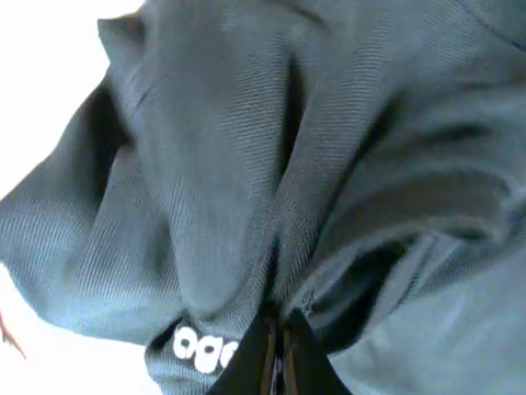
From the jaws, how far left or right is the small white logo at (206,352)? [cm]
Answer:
left 2.8 cm
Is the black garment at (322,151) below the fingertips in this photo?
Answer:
no
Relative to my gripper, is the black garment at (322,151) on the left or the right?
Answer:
right
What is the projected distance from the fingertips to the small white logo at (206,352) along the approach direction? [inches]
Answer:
about 1.0 in
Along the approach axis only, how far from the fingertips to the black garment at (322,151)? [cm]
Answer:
about 4.3 cm
